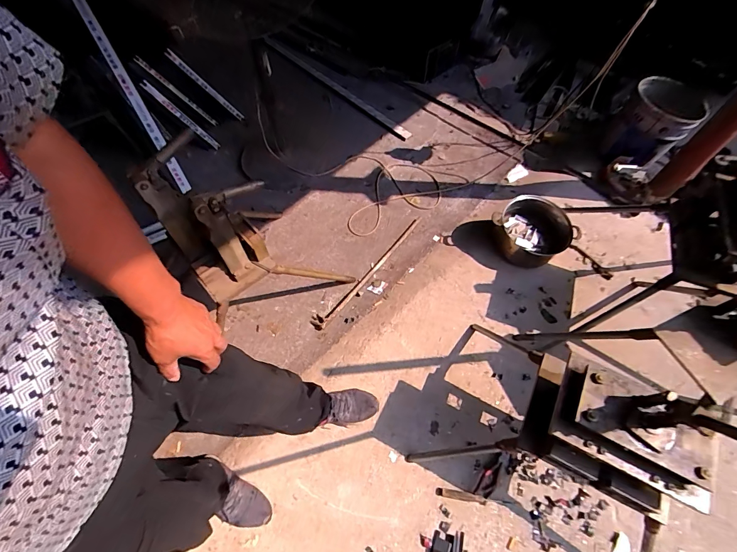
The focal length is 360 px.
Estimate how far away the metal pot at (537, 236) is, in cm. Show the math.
Edge pixels: (492, 231), (573, 231)
Real size ≈ 32.0 cm
Apparent size = 573 - 492 = 81 px
Depth = focal length × real size / apparent size = 360 × 32.0 / 81 = 142.2 cm
